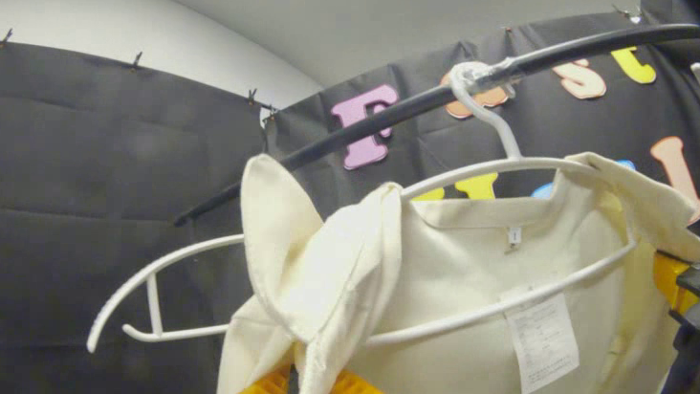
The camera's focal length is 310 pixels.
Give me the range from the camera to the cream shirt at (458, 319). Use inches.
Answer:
7 in
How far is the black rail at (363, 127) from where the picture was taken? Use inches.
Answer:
11 in
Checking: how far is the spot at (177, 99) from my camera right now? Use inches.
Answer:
42 in
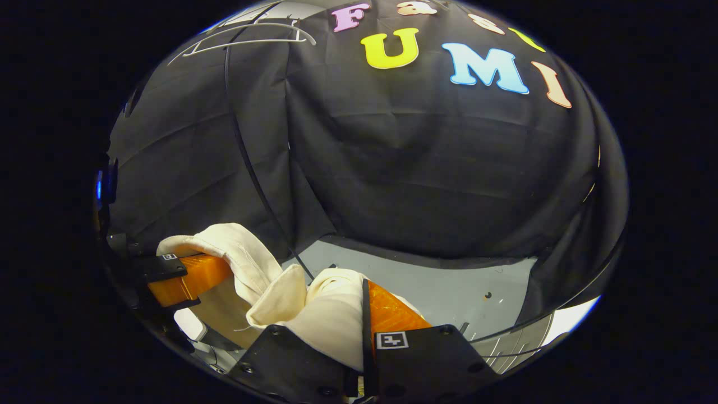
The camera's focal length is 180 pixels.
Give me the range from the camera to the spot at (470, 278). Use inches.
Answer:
28 in
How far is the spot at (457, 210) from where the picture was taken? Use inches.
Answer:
27 in
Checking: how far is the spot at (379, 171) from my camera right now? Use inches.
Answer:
29 in
